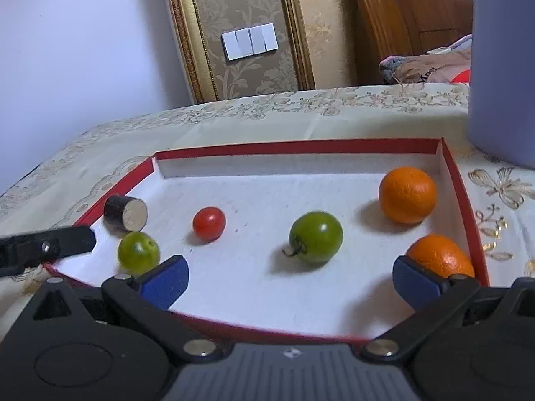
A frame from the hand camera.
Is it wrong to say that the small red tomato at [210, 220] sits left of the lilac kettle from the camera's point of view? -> No
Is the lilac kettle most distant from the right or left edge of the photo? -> Left
